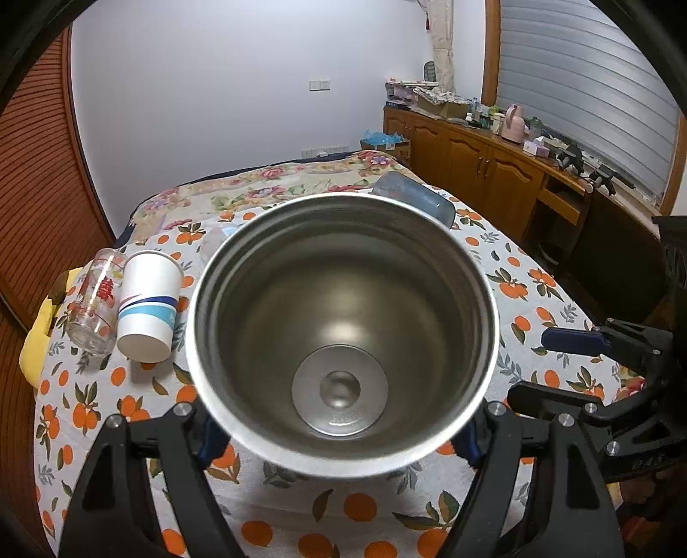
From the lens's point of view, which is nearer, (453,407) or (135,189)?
(453,407)

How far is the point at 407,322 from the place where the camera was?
129 mm

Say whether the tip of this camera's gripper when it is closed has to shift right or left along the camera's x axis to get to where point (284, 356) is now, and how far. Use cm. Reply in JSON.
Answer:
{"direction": "left", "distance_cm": 3.0}

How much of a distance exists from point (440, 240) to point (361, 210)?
3.6 centimetres

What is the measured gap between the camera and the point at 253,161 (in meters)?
1.876

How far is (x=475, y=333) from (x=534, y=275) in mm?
288

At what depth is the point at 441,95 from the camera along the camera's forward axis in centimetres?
143.3

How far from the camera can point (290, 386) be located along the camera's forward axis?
13.0 cm

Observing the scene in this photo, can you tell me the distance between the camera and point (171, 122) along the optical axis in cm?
136.6

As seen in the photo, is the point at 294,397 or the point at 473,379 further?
the point at 294,397

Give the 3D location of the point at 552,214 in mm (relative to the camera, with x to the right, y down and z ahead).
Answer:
(1200, -402, 1105)

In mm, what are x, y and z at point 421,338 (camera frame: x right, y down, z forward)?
(39, 26, 123)

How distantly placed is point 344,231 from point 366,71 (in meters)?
2.328

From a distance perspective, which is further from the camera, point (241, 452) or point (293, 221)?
point (241, 452)

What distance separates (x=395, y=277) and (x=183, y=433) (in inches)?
4.40

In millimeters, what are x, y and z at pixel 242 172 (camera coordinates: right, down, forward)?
(-523, -598, 1241)

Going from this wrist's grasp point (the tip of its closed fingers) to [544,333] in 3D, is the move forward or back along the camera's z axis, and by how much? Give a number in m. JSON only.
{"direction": "forward", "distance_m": 0.028}

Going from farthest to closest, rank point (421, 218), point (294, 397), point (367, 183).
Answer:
point (367, 183) → point (294, 397) → point (421, 218)

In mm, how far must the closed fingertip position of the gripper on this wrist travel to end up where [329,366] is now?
12

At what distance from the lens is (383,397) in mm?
128

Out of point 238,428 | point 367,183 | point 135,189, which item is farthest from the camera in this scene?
point 135,189

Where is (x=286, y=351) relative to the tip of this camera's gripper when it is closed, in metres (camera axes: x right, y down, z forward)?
(-0.028, 0.000, 0.002)

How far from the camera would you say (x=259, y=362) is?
0.392 feet

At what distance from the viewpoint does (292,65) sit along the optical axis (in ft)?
4.733

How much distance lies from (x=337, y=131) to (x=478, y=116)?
3.802ft

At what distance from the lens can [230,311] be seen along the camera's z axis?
10.4 centimetres

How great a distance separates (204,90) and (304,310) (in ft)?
6.859
